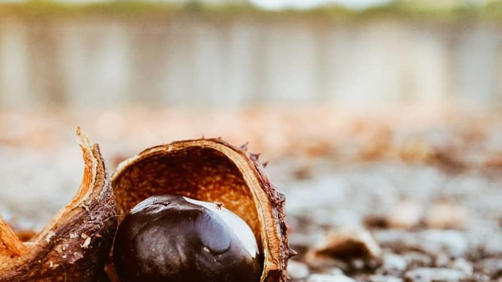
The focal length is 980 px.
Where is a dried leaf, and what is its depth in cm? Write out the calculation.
Position in the image: (346, 245)
Edges: (306, 255), (377, 243)
Size in pixels = sqrt((377 - 306)^2 + (255 - 243)^2) = 72 px
Real size ≈ 2.2 cm
Depth = focal length * real size / size in pixels = 980 * 2.2 / 72 = 29.9 cm
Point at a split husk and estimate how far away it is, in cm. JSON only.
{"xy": [37, 258], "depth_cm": 21.2}
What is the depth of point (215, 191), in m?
0.253
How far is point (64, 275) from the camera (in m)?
0.217
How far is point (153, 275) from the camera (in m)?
0.219
